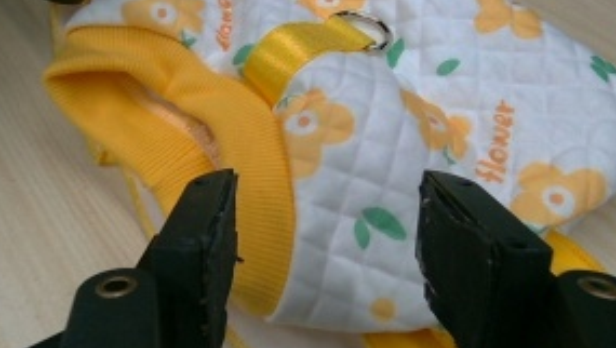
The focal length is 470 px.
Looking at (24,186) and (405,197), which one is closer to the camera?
(405,197)

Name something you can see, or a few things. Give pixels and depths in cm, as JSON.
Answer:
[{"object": "yellow strap", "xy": [290, 48], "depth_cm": 15.4}]

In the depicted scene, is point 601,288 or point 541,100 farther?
point 541,100

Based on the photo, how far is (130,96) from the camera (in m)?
0.170

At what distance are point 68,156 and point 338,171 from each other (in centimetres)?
11.3

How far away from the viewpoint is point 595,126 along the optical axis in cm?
15.1

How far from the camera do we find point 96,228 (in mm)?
166

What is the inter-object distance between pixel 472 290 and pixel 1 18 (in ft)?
0.799

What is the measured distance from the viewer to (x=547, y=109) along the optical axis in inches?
6.17

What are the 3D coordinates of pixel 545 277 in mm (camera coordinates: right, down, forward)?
(34, 15, 69)

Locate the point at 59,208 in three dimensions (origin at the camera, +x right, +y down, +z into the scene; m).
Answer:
(-0.092, 0.013, 0.170)

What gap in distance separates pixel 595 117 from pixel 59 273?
0.184 m

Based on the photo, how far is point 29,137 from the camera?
18.5 centimetres

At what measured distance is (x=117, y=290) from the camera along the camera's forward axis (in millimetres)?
62

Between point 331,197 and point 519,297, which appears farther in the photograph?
point 331,197

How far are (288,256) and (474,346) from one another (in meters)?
0.066

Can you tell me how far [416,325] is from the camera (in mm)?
132

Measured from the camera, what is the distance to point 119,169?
17.9 centimetres
